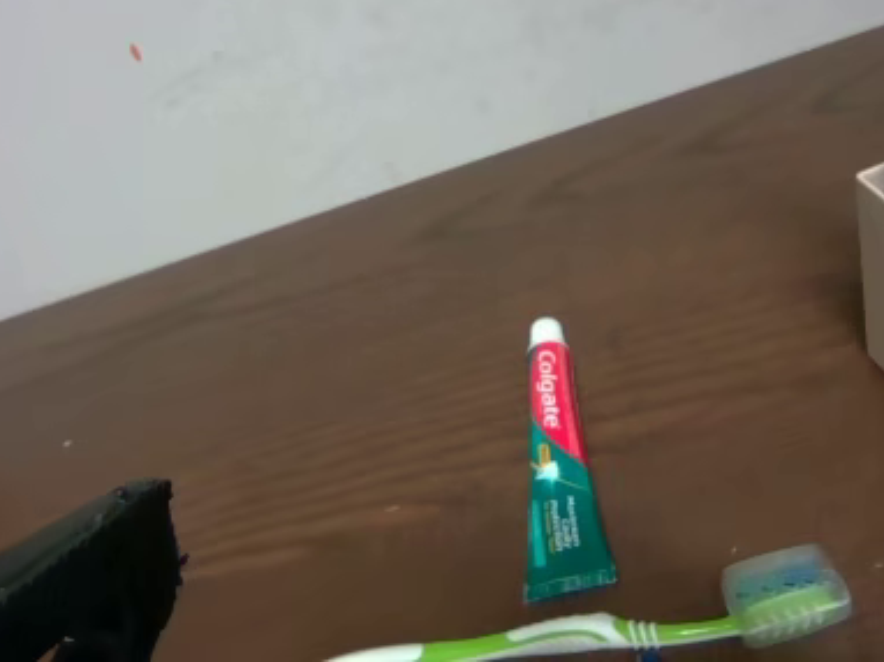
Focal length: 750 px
If you flipped this picture across its vertical axis, on which side of the toothbrush at pixel <787, 600> would the toothpaste at pixel <568, 568> be: left or right? right
If the toothbrush at pixel <787, 600> were slid straight up to the top edge of the photo, would it still be in the right half? yes
